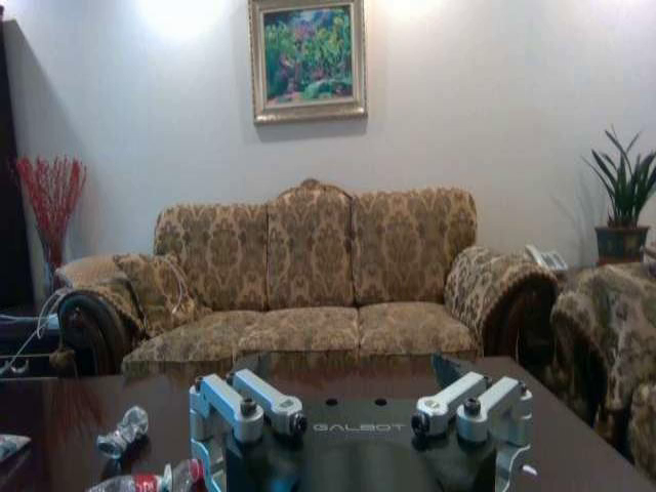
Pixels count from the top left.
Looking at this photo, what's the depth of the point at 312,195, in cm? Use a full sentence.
The distance from the camera to the point at 312,195 is 209.3 centimetres.
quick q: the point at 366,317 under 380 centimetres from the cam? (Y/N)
Y
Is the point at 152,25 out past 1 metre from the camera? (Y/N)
Y
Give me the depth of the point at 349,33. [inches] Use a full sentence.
The point at 349,33 has a depth from the camera of 87.4 inches.
